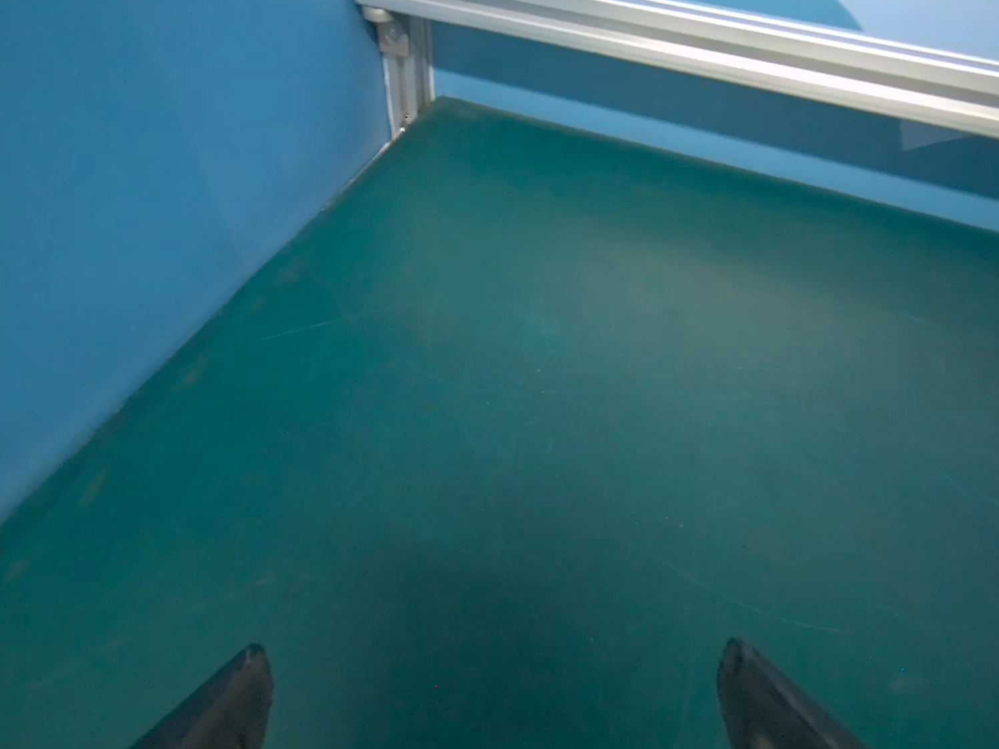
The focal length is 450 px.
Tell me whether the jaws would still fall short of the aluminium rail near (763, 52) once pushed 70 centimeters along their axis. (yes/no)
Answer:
No.
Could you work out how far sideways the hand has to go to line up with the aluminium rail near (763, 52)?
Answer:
18.1 centimeters to the right.
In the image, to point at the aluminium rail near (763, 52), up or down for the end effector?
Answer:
Head up to aim at the aluminium rail near (763, 52).
